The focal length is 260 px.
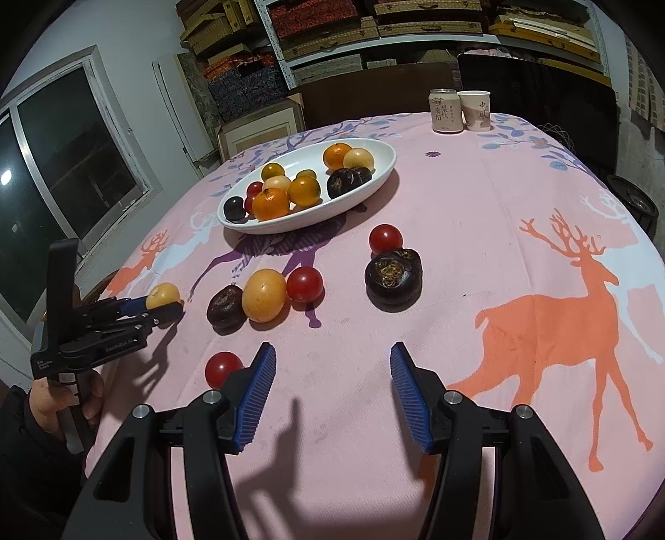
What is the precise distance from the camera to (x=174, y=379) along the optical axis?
0.617 ft

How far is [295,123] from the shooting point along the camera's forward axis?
123.1cm

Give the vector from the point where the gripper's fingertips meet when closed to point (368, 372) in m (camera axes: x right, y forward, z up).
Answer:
(0.020, 0.025, -0.020)

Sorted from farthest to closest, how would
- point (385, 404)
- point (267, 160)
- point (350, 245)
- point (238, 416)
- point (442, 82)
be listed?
point (442, 82), point (267, 160), point (350, 245), point (385, 404), point (238, 416)

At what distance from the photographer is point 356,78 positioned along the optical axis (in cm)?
102.1

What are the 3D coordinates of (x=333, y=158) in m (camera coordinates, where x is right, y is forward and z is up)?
(-0.001, 0.335, 0.179)

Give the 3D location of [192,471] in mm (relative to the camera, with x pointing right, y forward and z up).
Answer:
(-36, 44, -47)

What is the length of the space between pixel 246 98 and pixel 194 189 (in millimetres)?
1231

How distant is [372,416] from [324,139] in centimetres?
58.5

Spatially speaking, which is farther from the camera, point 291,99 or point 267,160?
point 291,99

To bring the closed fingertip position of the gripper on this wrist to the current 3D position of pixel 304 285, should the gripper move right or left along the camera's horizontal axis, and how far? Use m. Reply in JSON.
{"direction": "left", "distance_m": 0.024}

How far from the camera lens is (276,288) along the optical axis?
193mm

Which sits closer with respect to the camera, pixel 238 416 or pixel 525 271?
pixel 238 416

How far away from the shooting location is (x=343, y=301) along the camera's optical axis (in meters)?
0.201

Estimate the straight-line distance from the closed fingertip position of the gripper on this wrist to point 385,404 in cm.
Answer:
4.5

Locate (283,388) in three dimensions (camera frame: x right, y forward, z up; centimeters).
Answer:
(-3.5, 16.2, -7.1)

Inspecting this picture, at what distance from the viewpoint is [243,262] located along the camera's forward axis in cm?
27.8

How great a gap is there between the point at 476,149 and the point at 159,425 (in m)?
0.484

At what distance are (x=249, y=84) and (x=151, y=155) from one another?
2.481 ft

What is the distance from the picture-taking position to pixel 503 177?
0.257m

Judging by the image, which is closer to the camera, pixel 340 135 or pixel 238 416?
pixel 238 416

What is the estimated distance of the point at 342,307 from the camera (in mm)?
198

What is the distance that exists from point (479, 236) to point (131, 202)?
163.1 centimetres

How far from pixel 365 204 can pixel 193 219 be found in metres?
0.318

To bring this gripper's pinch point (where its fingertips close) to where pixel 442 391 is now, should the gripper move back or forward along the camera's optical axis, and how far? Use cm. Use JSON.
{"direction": "back", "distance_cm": 4.9}

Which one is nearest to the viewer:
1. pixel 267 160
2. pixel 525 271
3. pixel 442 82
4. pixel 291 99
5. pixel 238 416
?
pixel 238 416

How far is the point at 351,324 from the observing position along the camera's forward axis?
18.4cm
